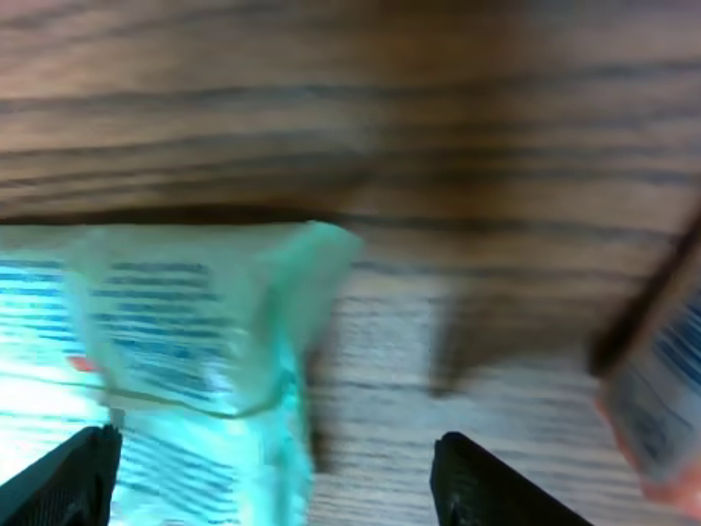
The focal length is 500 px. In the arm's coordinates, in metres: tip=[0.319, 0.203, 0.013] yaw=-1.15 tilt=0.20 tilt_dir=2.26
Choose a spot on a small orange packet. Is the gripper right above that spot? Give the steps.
Small orange packet: pixel (697, 367)
Where the gripper would land: (276, 453)
Offset right in the picture ≈ 0.062 m
Offset up in the picture ≈ 0.029 m
Picture right, in the arm's axes = (cos(yaw), sin(yaw)) = (cos(-1.15), sin(-1.15)) = (0.408, -0.913)
Picture up, in the arm's axes = (-sin(yaw), cos(yaw)) = (0.913, 0.408)
Move = offset right * picture right + offset up * picture up = 0.062 * (0.408, -0.913) + 0.029 * (0.913, 0.408) = (0.052, -0.045) m
New position = tip + move = (0.319, 0.203) + (0.052, -0.045) = (0.371, 0.158) m
Length of the move = sqrt(0.052^2 + (-0.045)^2) = 0.069 m
Lined up (within 0.02 m)? 0.069 >= 0.02, so no
